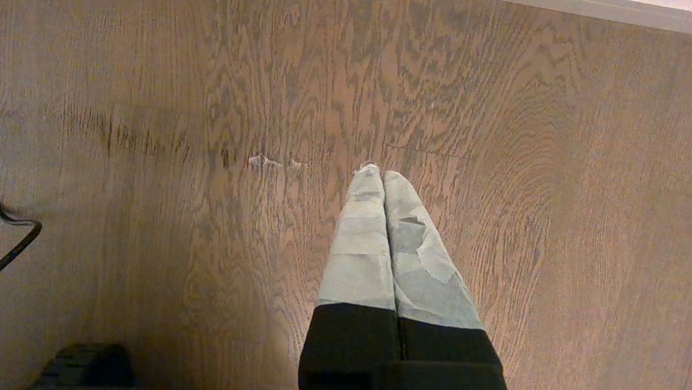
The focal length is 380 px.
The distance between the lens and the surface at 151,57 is 52.9 centimetres.
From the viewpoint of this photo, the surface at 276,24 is 52.9 centimetres away.
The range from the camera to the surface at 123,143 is 54.2 centimetres.
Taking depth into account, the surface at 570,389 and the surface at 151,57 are 82.6 centimetres apart.
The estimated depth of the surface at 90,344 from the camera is 54.8 centimetres.
